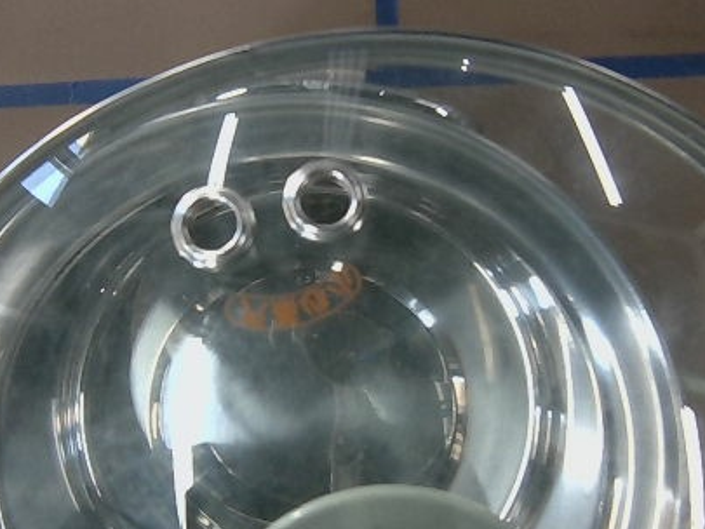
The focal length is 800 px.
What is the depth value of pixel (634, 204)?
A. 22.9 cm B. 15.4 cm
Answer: A
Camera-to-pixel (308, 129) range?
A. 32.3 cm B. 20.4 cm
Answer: B
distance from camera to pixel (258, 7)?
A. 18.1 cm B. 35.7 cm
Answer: B
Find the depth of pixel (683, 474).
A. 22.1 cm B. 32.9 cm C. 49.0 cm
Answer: A
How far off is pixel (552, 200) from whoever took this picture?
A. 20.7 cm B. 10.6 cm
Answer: A
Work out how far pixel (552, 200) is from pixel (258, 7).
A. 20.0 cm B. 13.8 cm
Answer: A
